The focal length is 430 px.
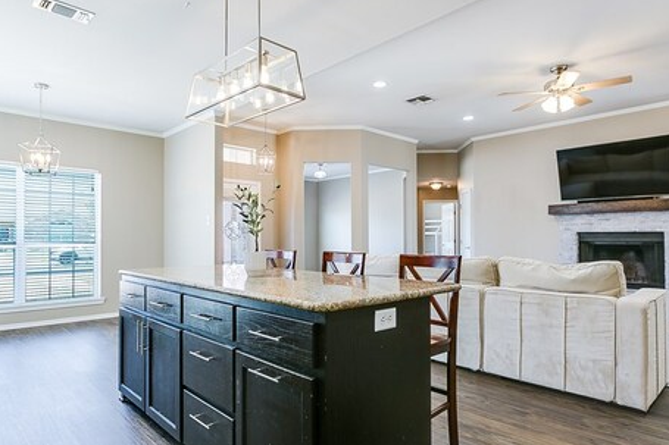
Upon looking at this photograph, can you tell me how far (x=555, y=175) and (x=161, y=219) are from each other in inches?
248

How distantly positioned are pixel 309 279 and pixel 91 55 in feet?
10.4

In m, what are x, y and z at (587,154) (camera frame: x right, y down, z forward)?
(3.71, -0.99, 6.47)

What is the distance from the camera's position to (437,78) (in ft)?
15.9

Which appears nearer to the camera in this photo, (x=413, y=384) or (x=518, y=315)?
(x=413, y=384)

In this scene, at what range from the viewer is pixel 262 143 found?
6.76 metres

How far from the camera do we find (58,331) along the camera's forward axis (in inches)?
207

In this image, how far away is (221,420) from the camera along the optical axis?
1.94 meters

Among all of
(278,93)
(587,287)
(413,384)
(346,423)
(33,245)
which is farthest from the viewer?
(33,245)

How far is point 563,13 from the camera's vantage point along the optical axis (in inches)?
136

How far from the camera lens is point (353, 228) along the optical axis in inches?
263

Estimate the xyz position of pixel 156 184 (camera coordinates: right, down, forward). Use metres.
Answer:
(-2.82, -0.60, 6.75)

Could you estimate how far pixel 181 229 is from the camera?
20.7 ft

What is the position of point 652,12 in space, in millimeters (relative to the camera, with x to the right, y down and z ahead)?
(2463, -1633, 3455)

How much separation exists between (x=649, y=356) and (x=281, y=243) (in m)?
4.91

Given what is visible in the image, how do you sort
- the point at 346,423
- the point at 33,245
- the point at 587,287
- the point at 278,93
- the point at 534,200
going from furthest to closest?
the point at 534,200 → the point at 33,245 → the point at 587,287 → the point at 278,93 → the point at 346,423

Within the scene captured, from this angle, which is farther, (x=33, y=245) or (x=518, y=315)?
(x=33, y=245)

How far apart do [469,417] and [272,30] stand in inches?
124

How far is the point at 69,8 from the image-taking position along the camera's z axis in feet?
10.0

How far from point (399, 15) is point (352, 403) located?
273 centimetres

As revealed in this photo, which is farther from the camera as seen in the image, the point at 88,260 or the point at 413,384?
the point at 88,260

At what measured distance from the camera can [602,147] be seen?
6346mm

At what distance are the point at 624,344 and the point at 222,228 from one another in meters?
4.53
